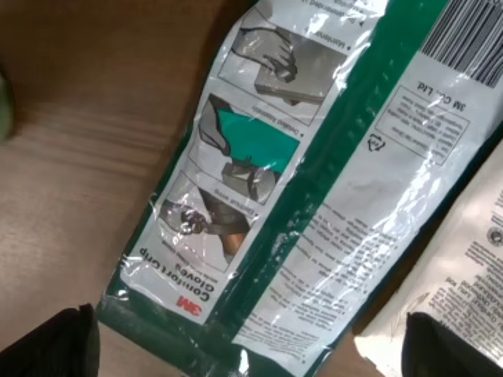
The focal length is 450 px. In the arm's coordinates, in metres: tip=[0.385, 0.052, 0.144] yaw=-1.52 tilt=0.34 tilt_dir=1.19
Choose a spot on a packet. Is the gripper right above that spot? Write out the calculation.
Packet: pixel (404, 35)
Going straight down, the gripper lands at: (327, 168)
Gap right in the image ~ 0.029 m
Gap up in the image ~ 0.064 m
Image right, in the arm's axes = (cos(yaw), sin(yaw)) = (cos(-1.52), sin(-1.52)) = (0.051, -0.999)
Image up, in the arm's axes = (-sin(yaw), cos(yaw)) = (0.999, 0.051)
Move = gap right * image right + gap up * image up = 0.029 * (0.051, -0.999) + 0.064 * (0.999, 0.051) = (0.065, -0.026) m
New position = tip + move = (0.385, 0.052) + (0.065, -0.026) = (0.450, 0.026) m
Distance to move = sqrt(0.065**2 + (-0.026)**2) = 0.070 m
Lined up (within 0.02 m)? 0.070 >= 0.02, so no
